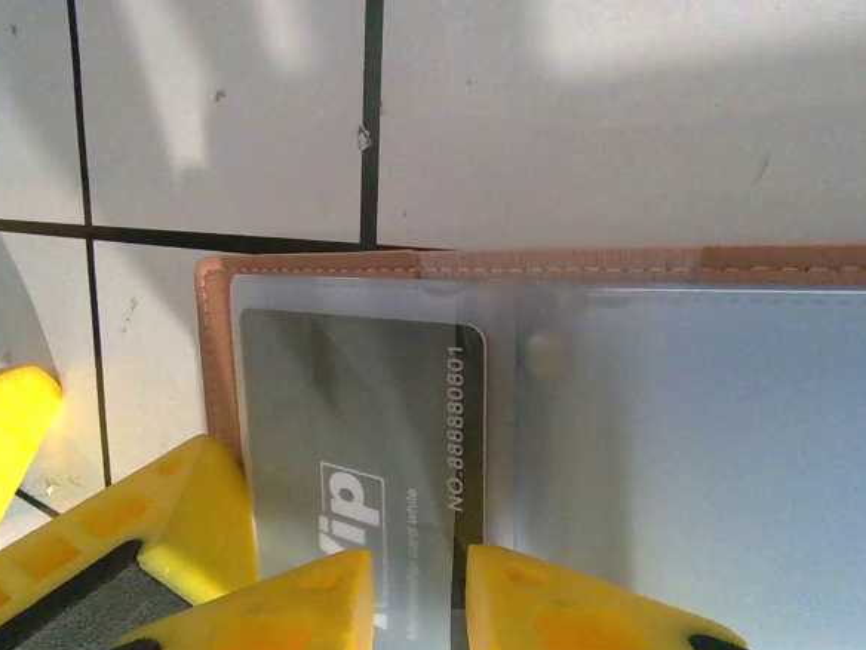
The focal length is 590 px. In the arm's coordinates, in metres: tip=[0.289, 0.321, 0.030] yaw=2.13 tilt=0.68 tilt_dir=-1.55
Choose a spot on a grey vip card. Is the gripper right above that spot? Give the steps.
Grey vip card: pixel (362, 416)
Going straight down, the gripper lands at: (442, 561)
Error right in the picture ≈ -0.015 m
Error up in the picture ≈ 0.023 m
Picture right, in the arm's axes = (cos(yaw), sin(yaw)) = (cos(2.13), sin(2.13)) = (-0.531, 0.848)
Picture up, in the arm's axes = (-sin(yaw), cos(yaw)) = (-0.848, -0.531)
Move = error right · picture right + error up · picture up = -0.015 · (-0.531, 0.848) + 0.023 · (-0.848, -0.531) = (-0.012, -0.025) m
Target = tip + move = (0.289, 0.321) + (-0.012, -0.025) = (0.277, 0.296) m
Distance to move = √((-0.012)² + (-0.025)²) = 0.028 m
Lined up (within 0.02 m)? 0.028 ≥ 0.02, so no
